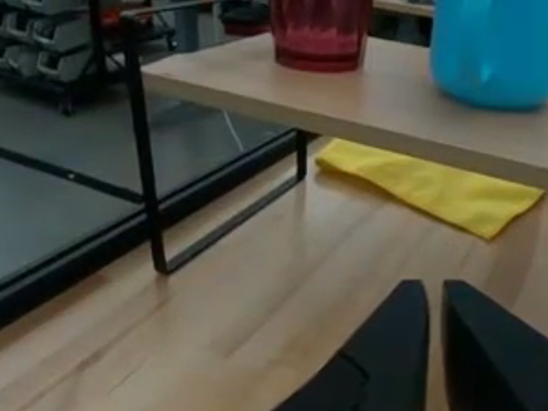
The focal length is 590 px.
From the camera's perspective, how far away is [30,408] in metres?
0.333

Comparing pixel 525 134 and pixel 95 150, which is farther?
pixel 95 150

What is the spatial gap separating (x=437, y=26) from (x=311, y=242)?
20.7cm

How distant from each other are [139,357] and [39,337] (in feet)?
0.214

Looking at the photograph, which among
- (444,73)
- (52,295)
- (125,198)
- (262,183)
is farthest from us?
(125,198)

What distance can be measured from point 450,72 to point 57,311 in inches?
11.30

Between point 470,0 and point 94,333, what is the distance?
29.1 cm

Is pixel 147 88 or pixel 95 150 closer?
pixel 147 88

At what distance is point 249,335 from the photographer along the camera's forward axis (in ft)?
1.234

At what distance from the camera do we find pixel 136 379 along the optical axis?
1.141 ft

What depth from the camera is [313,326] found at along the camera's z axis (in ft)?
1.246

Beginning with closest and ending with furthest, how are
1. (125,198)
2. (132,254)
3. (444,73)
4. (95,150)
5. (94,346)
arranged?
(444,73)
(94,346)
(132,254)
(125,198)
(95,150)

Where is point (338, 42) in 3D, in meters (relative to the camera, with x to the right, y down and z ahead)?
(0.042, -0.104, 0.379)

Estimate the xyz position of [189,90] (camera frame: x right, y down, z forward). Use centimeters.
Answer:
(-4.8, -6.7, 36.3)

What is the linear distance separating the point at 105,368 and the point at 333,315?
13.8 cm

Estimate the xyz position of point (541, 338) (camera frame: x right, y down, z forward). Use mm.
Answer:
(35, 18, 74)

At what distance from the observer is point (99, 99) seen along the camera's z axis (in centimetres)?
312.6

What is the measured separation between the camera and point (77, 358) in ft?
1.197

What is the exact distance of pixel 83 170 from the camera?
2.413m

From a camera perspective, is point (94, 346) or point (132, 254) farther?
point (132, 254)

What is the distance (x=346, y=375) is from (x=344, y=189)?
1.620 ft

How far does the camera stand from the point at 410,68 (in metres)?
0.393

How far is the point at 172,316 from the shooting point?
39.5 centimetres
